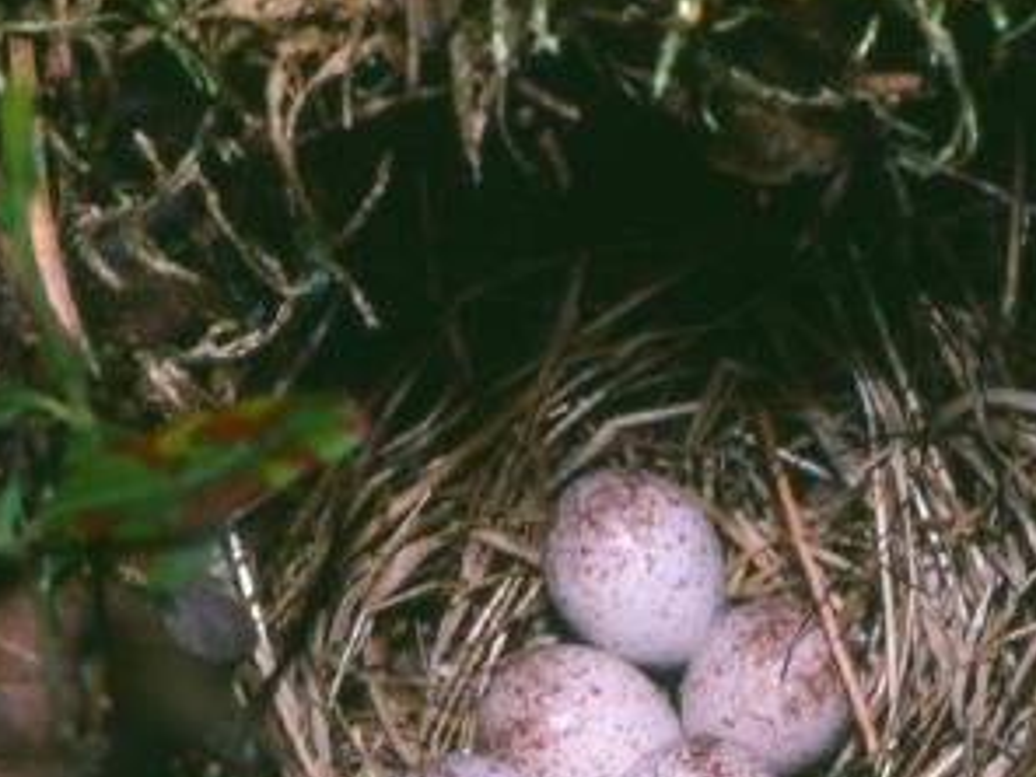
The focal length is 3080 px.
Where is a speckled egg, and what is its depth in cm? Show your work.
Location: (575, 722)
Opposite edges: (484, 701), (673, 743)
Size in the image = √((673 − 484)² + (743 − 701)²) = 194 px
Real size ≈ 1.6 cm
Distance = focal length × real size / size in the image = 3080 × 1.6 / 194 = 25.4 cm
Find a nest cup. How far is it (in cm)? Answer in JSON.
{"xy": [897, 558], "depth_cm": 25.2}
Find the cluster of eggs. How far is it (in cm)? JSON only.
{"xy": [631, 722], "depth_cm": 25.8}
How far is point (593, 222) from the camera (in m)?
0.242
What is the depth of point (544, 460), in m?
0.260
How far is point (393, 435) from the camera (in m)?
0.251
